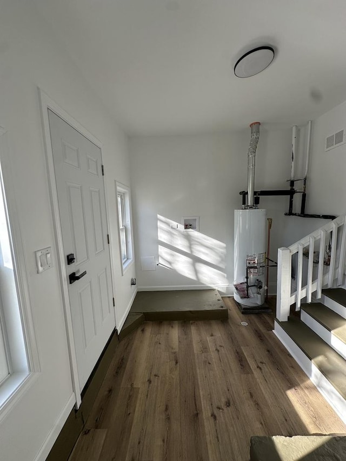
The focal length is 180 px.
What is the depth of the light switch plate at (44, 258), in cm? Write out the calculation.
Edge pixels: (43, 248), (43, 271)
Physical size: about 13.0 cm
Size in pixels = 271 - 248 = 23 px
Distance from the camera = focal length * physical size / size in pixels = 180 * 13.0 / 23 = 101.7 cm
